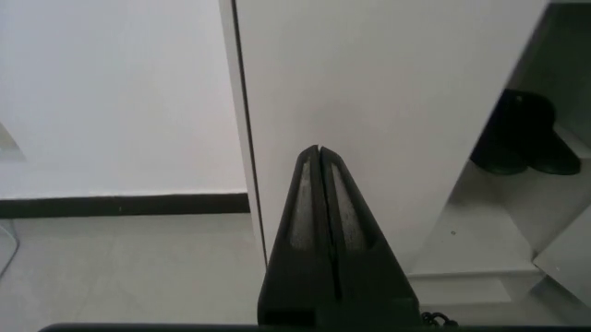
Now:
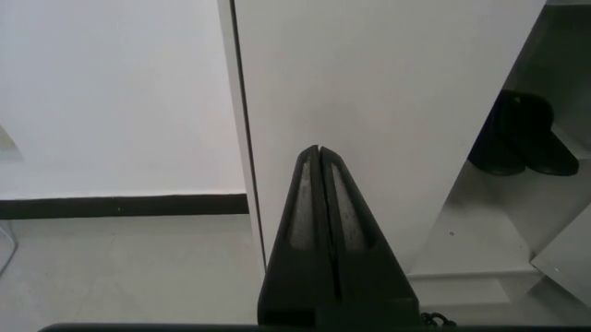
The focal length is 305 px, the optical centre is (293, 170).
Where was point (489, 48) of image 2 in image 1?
[492, 47]
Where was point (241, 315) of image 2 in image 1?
[242, 315]
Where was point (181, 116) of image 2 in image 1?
[182, 116]
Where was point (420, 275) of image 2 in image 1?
[422, 274]
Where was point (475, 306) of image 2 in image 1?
[476, 305]
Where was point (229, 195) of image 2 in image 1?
[230, 194]
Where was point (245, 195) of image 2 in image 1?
[246, 195]
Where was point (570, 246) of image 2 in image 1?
[572, 246]
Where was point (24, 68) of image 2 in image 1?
[25, 68]
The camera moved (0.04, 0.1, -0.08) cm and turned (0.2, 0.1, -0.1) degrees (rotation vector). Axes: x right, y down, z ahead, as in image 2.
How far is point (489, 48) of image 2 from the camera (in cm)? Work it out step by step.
Match in image 1: (492, 47)
Lens distortion: small
Without the rotation = (492, 47) rotated by (-0.2, -0.1, 0.1) degrees = (491, 49)
Shift in x = 491 - 489 = 2 px, too small to triangulate
Estimated depth ≈ 22.3 cm
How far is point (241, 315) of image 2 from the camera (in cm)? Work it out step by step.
Match in image 1: (242, 315)
Lens distortion: small
Without the rotation = (242, 315) rotated by (-0.2, -0.1, 0.1) degrees = (241, 316)
Shift in y = 316 - 315 = 1 px, too small to triangulate
Estimated depth ≈ 53.6 cm
